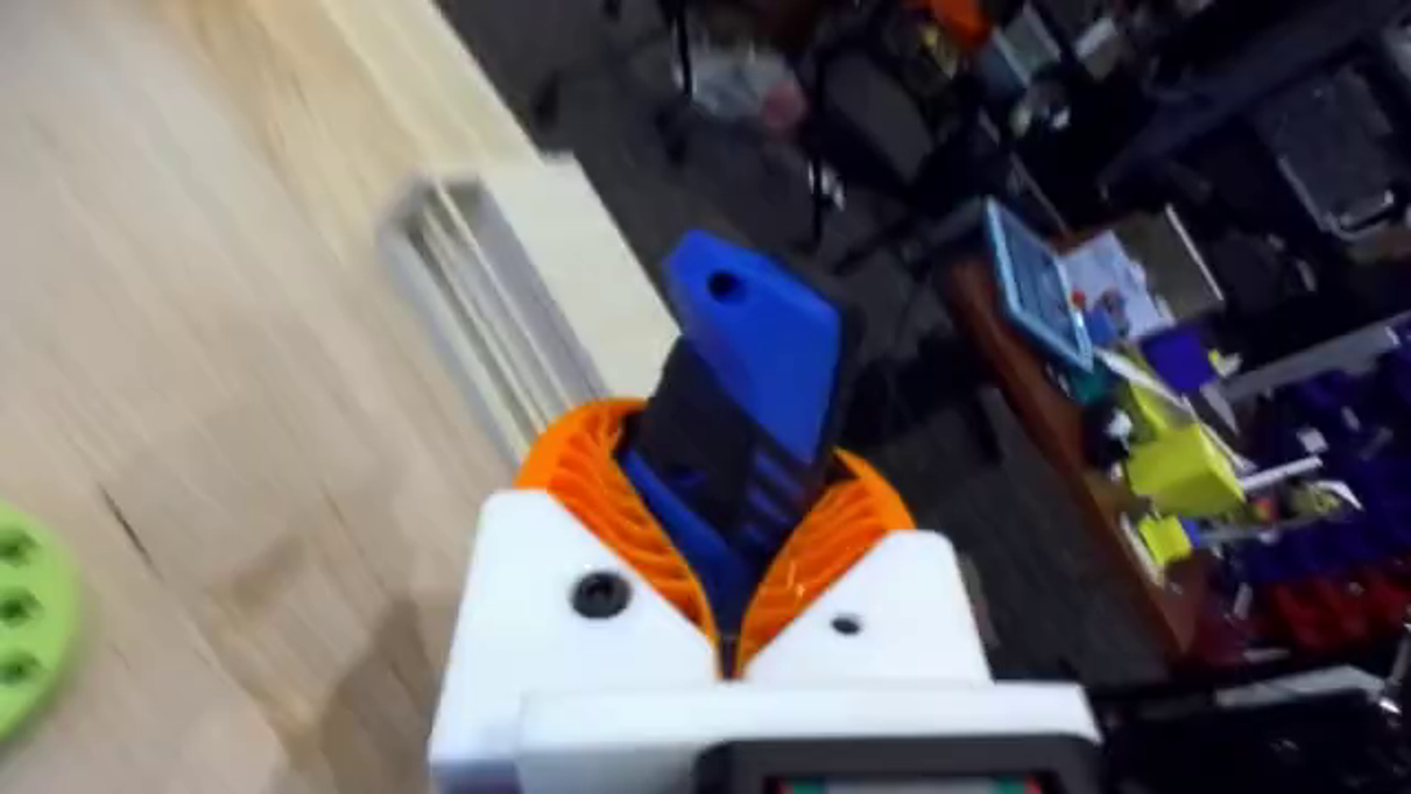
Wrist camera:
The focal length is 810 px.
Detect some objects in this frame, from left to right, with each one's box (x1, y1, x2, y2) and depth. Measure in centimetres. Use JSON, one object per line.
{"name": "green disc with holes", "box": [0, 503, 79, 741], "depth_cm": 24.5}
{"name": "clear plastic bag", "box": [692, 42, 807, 135], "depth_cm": 274.4}
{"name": "black office chair", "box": [796, 2, 1063, 273], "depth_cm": 233.8}
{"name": "yellow box", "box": [1118, 382, 1188, 443], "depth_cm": 133.9}
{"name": "yellow box", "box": [1127, 423, 1246, 518], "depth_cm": 123.9}
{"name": "yellow box", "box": [1138, 516, 1193, 567], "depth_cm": 123.6}

